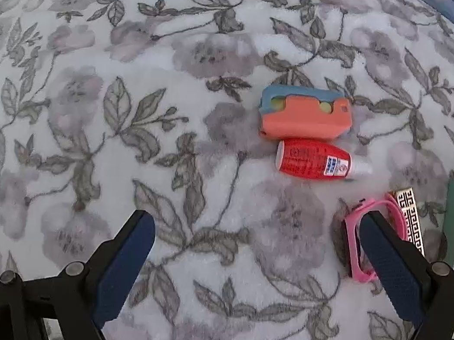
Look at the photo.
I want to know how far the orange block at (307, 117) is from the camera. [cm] 19.1 centimetres.
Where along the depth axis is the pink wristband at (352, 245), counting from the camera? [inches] 6.7 inches.
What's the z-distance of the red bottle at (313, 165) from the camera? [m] 0.183 metres.
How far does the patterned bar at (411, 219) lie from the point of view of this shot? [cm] 18.1 centimetres.
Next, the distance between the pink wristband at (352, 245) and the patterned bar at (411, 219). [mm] 57 millimetres.
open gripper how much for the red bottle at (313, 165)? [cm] 2.7 centimetres.
